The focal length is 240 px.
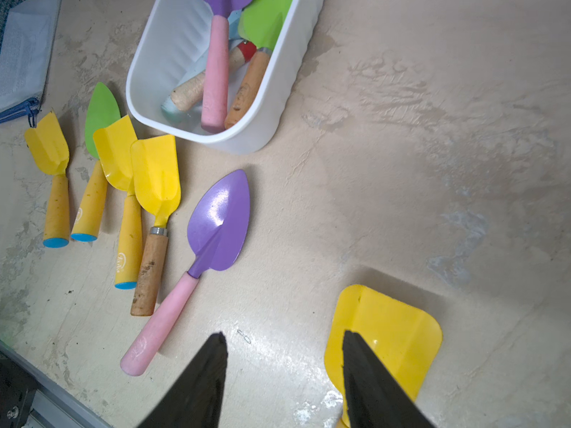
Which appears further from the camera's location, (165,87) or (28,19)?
(28,19)

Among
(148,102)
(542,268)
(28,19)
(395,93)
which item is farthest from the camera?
(28,19)

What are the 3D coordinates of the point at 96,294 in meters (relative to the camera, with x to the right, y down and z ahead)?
(-0.246, 0.098, 0.311)

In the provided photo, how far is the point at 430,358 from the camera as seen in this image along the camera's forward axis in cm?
17.5

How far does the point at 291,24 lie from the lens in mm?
203

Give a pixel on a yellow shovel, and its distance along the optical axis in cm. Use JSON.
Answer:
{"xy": [389, 333], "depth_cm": 19.0}

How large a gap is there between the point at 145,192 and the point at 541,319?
383 mm

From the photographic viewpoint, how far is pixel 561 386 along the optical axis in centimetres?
16.5

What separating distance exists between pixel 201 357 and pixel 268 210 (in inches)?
7.04

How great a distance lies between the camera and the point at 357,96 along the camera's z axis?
0.239 meters

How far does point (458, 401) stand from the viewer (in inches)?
7.14

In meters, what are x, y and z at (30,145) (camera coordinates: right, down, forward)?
(-0.396, -0.100, 0.366)

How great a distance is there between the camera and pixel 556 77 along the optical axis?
19.2cm

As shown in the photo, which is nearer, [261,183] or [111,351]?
[261,183]

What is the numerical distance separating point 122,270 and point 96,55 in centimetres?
34.6

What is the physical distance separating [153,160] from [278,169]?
15.6 cm

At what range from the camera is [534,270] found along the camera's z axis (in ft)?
0.584

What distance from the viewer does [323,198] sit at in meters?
0.235
